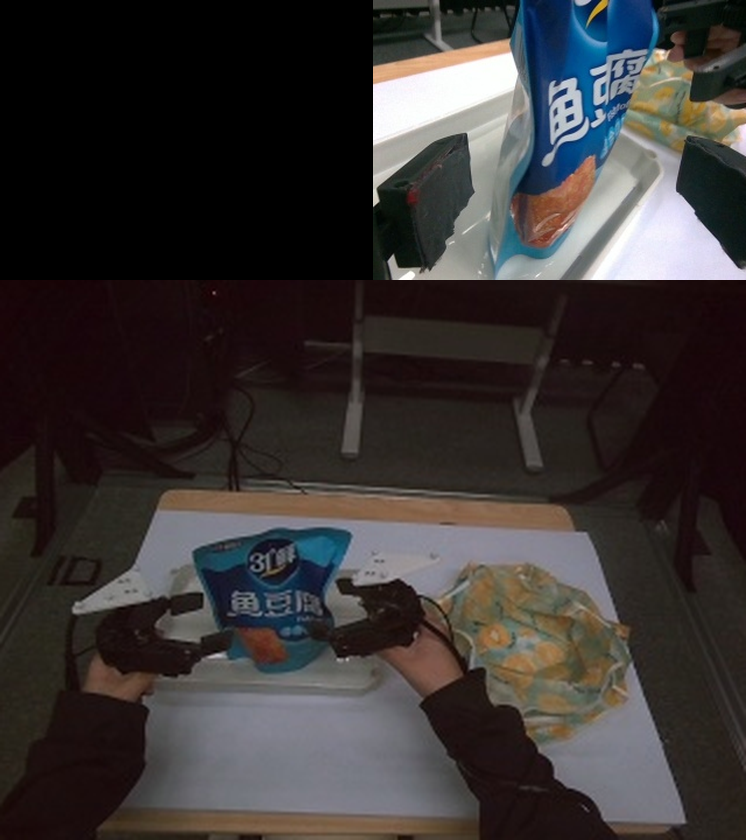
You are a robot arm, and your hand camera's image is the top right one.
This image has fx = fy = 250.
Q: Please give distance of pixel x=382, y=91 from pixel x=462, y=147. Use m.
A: 0.313 meters
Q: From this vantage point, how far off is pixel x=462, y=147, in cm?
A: 8.9 centimeters
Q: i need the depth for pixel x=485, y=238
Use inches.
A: 8.4 inches
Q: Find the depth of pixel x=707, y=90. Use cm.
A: 16.2 centimeters
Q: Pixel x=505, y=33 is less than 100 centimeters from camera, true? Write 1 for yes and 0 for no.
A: 0
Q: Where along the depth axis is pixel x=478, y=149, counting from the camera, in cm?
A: 28.6 centimeters
